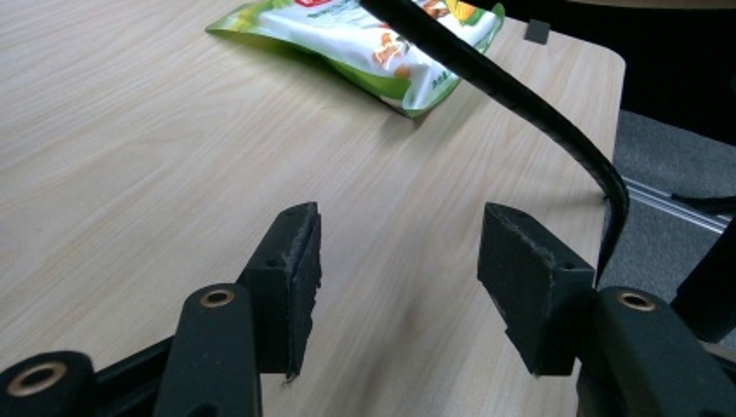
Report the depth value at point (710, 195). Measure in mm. 1189 mm.
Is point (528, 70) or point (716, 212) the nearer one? Point (528, 70).
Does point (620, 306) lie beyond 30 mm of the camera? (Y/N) Y.
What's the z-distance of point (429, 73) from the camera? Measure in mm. 230 mm.
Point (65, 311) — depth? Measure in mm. 153 mm.
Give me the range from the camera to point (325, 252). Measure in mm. 183 mm.
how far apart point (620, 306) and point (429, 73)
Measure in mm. 192 mm.
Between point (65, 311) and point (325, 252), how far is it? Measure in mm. 110 mm.
